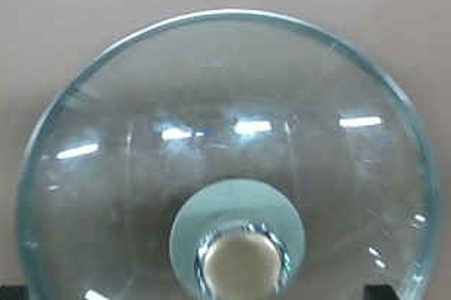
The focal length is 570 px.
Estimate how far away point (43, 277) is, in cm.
31.5
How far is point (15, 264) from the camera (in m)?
0.316
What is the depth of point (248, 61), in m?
0.313
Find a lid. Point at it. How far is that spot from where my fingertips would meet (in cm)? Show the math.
Where the fingertips would meet: at (198, 298), depth ≈ 16.4 cm
Lid: at (229, 108), depth ≈ 31.5 cm
Ahead = object depth - fingertip depth = 31.5 - 16.4 = 15.1 cm
Right of the fingertips ≈ 0.8 cm
Down from the fingertips ≈ -4.9 cm
Total distance = √(ahead² + right² + down²) = √(15.1² + 0.8² + (-4.9)²) = 15.9 cm
